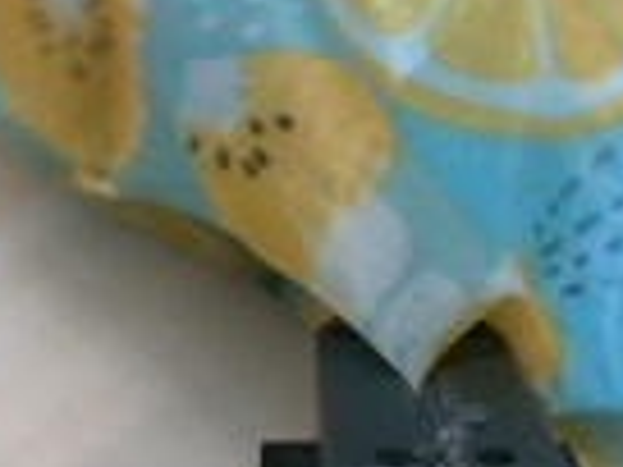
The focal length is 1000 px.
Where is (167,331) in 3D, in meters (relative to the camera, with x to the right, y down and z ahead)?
(-0.020, 0.014, 0.138)

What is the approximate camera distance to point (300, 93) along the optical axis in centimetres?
10.4

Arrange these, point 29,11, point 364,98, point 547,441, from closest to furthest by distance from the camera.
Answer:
point 547,441, point 364,98, point 29,11

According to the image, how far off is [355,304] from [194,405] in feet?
0.138

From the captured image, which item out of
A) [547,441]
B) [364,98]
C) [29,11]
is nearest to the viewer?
[547,441]

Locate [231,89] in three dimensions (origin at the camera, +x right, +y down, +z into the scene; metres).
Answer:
(-0.009, -0.015, 0.108)

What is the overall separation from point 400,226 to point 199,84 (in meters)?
0.028

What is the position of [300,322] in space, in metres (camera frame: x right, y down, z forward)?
(-0.001, 0.012, 0.128)

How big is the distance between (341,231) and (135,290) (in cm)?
5.1

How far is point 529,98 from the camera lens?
4.44 inches

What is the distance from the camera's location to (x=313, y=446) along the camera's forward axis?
92 mm

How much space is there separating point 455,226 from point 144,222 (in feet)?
0.184

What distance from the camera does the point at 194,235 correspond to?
0.134 m

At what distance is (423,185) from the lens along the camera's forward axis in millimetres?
103

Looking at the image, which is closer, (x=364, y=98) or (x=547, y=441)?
(x=547, y=441)

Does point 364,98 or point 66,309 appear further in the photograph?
point 66,309

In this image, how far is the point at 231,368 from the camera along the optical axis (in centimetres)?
13.2

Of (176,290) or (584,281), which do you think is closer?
(584,281)

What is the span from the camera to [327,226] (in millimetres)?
101

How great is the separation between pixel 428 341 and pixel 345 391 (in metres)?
0.011

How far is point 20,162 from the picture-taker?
156mm

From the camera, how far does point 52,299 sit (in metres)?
0.142

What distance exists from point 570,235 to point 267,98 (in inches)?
1.40
